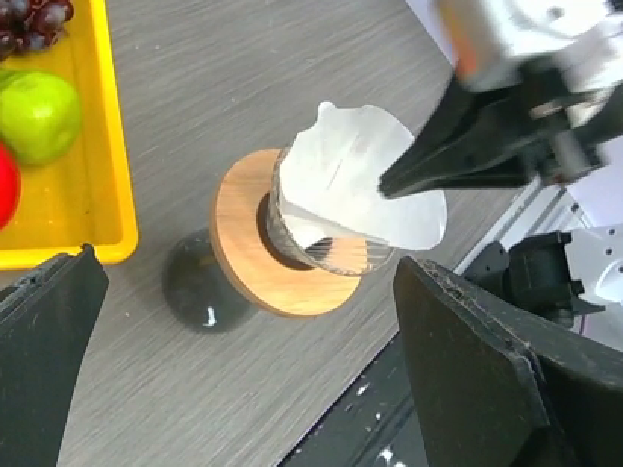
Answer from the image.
Question: What distance is there between the surface at (476, 155) and the surface at (478, 391) in millimetres?
Answer: 194

Question: between the surface at (458, 270) and the surface at (588, 34) which is further from camera
Answer: surface at (458, 270)

Question: depth of the surface at (476, 155)
I need it in millimetres.
Answer: 279

Question: How much greater is the camera distance to the surface at (267, 25) than to the surface at (93, 166) in millimetres?
Answer: 200

